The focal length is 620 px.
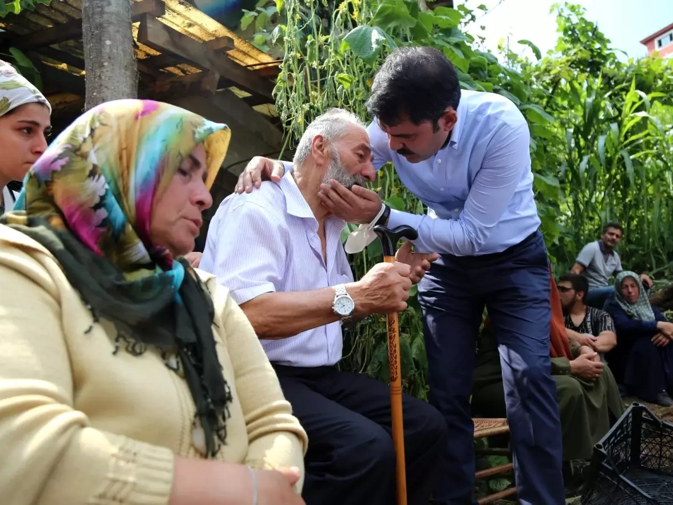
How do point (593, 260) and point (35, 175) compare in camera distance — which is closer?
point (35, 175)

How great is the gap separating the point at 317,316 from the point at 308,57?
168 cm

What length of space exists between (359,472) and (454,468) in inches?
32.6

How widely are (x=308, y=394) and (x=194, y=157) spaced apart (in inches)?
39.6

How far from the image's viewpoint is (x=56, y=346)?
42.5 inches

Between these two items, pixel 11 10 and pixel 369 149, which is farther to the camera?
pixel 11 10

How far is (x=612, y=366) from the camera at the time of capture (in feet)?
19.3

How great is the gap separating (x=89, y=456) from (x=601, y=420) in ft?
11.1

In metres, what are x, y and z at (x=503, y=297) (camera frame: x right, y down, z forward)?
(0.71, 0.19, 2.65)

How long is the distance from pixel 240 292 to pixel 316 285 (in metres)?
0.37

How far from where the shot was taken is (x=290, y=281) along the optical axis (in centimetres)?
223

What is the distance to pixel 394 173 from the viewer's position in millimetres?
3175

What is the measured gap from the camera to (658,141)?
7.66m

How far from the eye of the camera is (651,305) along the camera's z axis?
6.52m

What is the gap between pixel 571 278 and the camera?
5.25 m

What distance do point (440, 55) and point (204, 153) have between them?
1.46 metres

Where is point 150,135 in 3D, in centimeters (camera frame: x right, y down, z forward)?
(-38, -24, 128)

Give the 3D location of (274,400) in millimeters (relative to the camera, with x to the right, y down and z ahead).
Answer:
(-149, 356, 1492)

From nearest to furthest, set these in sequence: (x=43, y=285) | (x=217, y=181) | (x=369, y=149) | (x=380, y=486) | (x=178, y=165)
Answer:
(x=43, y=285), (x=178, y=165), (x=380, y=486), (x=369, y=149), (x=217, y=181)

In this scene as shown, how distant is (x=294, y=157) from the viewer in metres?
2.49

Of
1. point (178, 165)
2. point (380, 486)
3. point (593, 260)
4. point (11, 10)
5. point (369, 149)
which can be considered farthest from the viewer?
point (593, 260)

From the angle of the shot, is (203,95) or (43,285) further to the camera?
(203,95)
